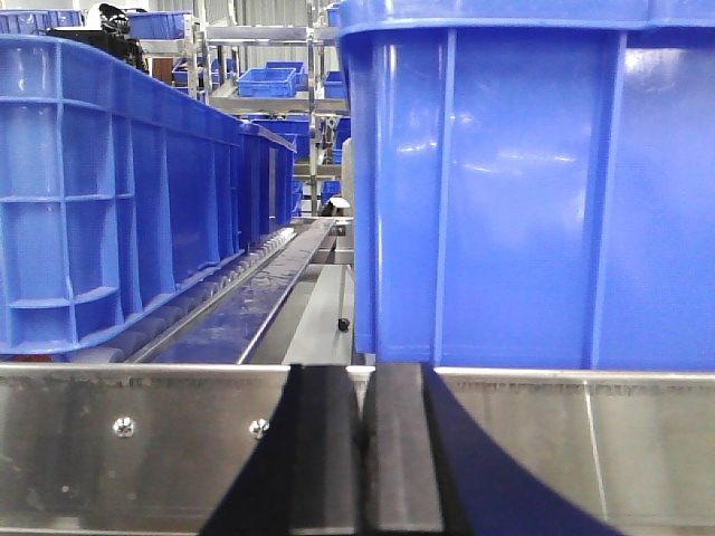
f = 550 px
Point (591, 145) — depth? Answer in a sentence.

From the viewpoint of this photo, point (591, 145) is 22.8 cm away.

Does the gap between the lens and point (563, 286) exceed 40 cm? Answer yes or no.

No

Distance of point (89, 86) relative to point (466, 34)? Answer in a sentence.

The straight-line distance between point (466, 34) and point (89, 86) is 20.4 cm.

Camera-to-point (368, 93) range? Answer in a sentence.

Measured from the camera, point (368, 93) is 24.2 cm away.

